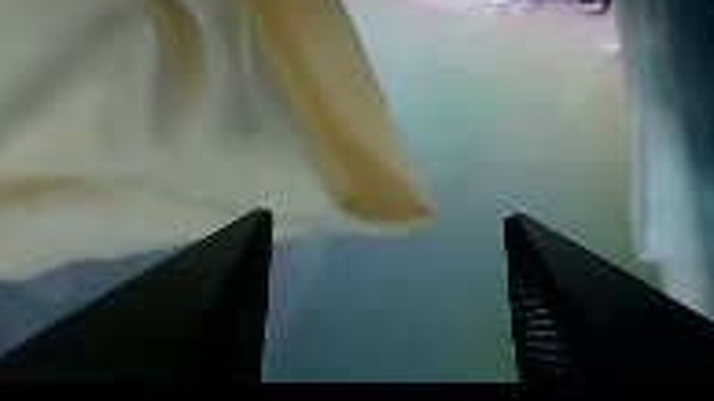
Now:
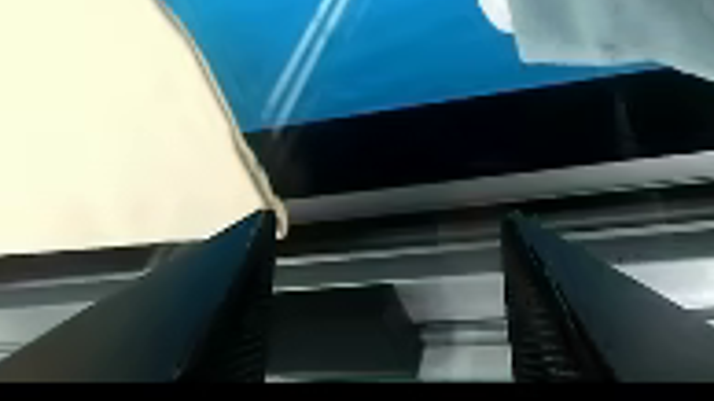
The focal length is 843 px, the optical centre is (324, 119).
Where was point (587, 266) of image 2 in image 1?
on the gripper
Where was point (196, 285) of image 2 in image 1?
on the gripper
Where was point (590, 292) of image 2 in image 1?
on the gripper
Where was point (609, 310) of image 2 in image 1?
on the gripper
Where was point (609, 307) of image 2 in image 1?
on the gripper
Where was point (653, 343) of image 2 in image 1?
on the gripper
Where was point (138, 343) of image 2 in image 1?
on the gripper
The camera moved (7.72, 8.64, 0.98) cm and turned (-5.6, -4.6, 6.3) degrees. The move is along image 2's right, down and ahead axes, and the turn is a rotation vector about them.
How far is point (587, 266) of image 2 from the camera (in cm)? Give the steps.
Match in image 1: it moves with the camera, so can't triangulate
Depth by eye ~ 14.3 cm
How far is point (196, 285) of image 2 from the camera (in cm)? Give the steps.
Match in image 1: it moves with the camera, so can't triangulate
Depth by eye ~ 13.2 cm
